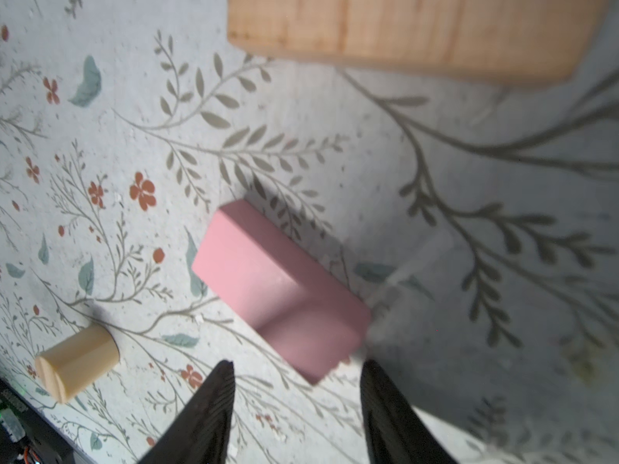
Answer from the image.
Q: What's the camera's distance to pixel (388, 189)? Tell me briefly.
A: The distance between the lens and pixel (388, 189) is 7.7 centimetres.
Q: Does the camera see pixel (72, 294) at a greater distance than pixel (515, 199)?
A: yes
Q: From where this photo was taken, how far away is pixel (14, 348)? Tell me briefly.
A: The distance from the camera to pixel (14, 348) is 24.5 centimetres.
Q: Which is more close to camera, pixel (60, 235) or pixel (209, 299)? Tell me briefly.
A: Weighing pixel (60, 235) against pixel (209, 299) for camera distance, the nearer is pixel (209, 299).
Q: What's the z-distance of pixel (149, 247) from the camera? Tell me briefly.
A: In camera coordinates, pixel (149, 247) has a depth of 12.4 centimetres.
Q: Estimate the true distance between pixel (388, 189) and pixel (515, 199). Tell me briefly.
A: The distance separating pixel (388, 189) and pixel (515, 199) is roughly 3.0 centimetres.
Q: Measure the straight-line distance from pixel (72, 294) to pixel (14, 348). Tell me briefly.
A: The estimated distance from pixel (14, 348) to pixel (72, 294) is 16.7 centimetres.
